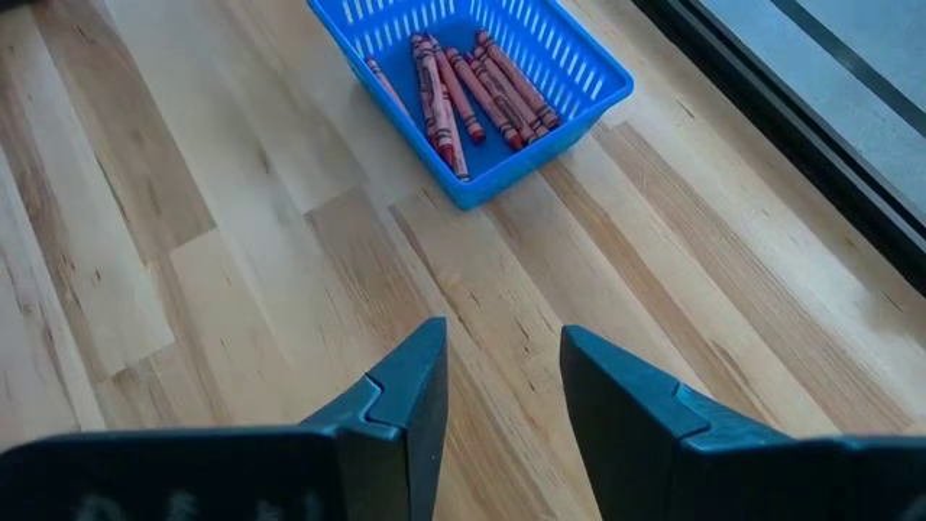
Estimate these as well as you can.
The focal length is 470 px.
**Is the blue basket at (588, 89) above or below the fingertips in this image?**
Above.

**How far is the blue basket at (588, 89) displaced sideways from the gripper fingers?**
Right 5.5 cm.

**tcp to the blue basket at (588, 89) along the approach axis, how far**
19.1 cm.

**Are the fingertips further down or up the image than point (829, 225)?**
Down.

